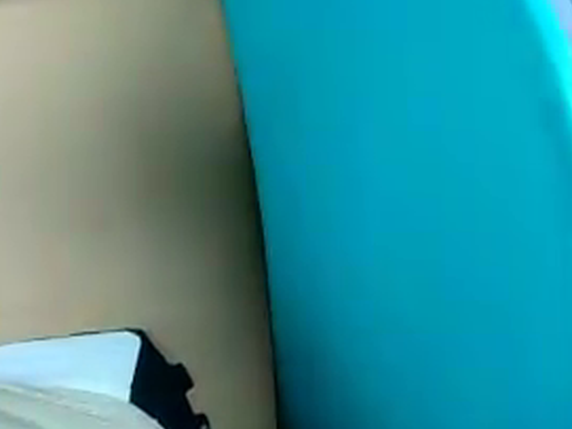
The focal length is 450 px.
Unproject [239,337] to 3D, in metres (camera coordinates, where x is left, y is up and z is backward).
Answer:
(0.017, -0.046, -0.163)

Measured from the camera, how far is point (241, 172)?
176 mm

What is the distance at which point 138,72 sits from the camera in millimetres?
169

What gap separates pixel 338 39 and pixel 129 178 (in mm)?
93

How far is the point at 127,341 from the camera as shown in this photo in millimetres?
134

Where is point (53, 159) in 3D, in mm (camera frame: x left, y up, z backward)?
(84, 23, -150)

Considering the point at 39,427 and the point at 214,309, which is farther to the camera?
the point at 214,309

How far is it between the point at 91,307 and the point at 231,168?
7.5 cm

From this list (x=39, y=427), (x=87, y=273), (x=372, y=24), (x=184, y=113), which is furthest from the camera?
(x=184, y=113)

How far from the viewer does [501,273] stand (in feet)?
0.228

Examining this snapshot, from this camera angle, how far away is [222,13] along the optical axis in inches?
7.45

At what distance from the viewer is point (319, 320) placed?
0.134 metres

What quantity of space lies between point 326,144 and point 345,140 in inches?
0.41

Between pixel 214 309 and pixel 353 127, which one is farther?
pixel 214 309

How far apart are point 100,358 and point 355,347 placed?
0.251 ft

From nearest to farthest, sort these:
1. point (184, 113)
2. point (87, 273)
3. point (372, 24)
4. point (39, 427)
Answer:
point (39, 427) < point (372, 24) < point (87, 273) < point (184, 113)

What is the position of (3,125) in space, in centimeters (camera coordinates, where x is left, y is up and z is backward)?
(10.4, 3.9, -14.5)

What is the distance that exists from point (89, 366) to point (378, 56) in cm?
11.6

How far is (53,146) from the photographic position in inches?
5.93

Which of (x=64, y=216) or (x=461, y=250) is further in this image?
(x=64, y=216)

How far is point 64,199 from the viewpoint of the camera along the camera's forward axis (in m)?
0.148

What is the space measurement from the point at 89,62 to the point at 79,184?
0.176 ft

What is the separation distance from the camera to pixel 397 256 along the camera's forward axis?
0.322ft
